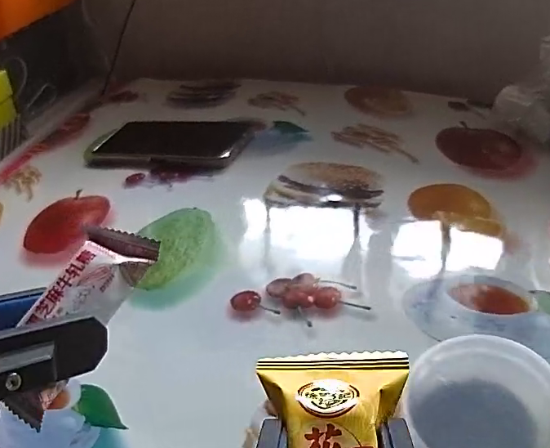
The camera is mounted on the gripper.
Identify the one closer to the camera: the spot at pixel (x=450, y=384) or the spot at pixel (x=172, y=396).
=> Pretty sure it's the spot at pixel (x=450, y=384).
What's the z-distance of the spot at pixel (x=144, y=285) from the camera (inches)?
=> It's 13.5 inches away.
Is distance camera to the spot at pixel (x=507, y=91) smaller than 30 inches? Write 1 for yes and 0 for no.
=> 1
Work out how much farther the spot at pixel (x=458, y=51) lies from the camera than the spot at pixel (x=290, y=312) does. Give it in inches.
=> Approximately 8.9 inches.
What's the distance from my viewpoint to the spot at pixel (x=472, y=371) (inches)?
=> Depth: 7.3 inches.
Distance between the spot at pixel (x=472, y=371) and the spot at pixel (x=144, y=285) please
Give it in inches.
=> Roughly 9.1 inches.
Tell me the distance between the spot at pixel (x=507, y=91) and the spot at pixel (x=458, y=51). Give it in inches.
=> I'd say 4.4 inches.
